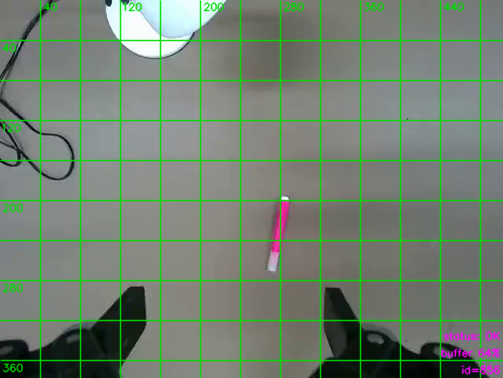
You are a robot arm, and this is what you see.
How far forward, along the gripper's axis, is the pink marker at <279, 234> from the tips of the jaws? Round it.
36 cm
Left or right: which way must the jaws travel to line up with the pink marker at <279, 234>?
right
